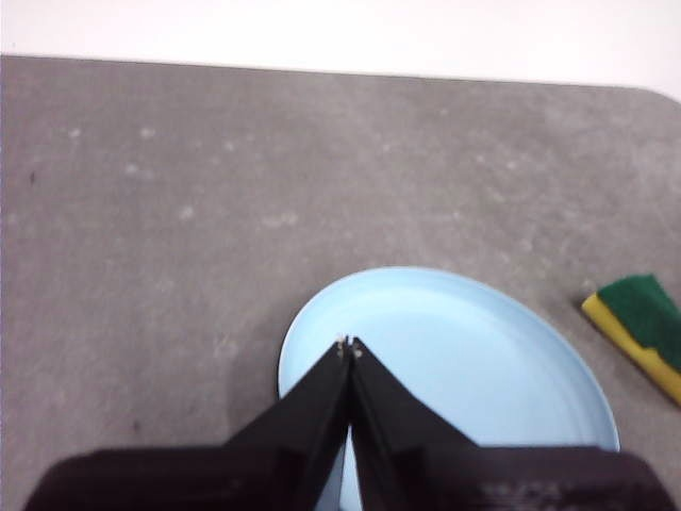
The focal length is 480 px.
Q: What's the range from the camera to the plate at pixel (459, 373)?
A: 32.0 centimetres.
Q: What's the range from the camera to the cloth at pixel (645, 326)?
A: 36.5 centimetres.
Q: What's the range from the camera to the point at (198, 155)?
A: 47.7 centimetres.
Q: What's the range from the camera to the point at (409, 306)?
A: 35.5 centimetres.
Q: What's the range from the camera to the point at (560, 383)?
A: 32.2 centimetres.
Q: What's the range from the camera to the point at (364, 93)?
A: 69.0 centimetres.
